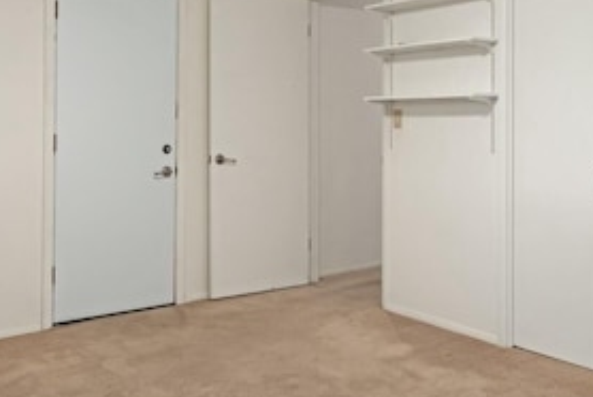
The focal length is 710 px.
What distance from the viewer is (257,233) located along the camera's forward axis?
496 centimetres

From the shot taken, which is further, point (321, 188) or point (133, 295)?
point (321, 188)

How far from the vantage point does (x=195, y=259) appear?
4749 millimetres

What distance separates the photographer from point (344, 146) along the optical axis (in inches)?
215

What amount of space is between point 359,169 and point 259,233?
1.08 meters

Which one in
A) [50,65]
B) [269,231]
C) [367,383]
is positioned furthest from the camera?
[269,231]

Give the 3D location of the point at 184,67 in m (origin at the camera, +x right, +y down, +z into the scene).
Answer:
(-0.73, -0.87, 4.55)

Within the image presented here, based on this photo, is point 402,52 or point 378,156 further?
point 378,156

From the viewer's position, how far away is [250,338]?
400 cm

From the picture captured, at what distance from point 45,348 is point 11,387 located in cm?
52

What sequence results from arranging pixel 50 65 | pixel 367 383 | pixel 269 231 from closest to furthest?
pixel 367 383, pixel 50 65, pixel 269 231

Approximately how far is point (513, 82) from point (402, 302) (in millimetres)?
1556

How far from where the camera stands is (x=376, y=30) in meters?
5.59

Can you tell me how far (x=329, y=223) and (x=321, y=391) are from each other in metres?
2.28

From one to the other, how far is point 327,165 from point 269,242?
768 mm

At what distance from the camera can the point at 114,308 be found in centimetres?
443

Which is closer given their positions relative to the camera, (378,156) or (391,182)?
(391,182)

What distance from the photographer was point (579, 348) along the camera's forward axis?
354 centimetres

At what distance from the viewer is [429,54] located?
4.12 meters

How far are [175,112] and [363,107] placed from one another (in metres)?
1.66

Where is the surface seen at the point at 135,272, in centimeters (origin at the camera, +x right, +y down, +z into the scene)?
(-100, 44, 449)

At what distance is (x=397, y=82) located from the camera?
436 cm

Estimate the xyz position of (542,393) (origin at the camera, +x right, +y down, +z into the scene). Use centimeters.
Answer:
(107, 83, 322)
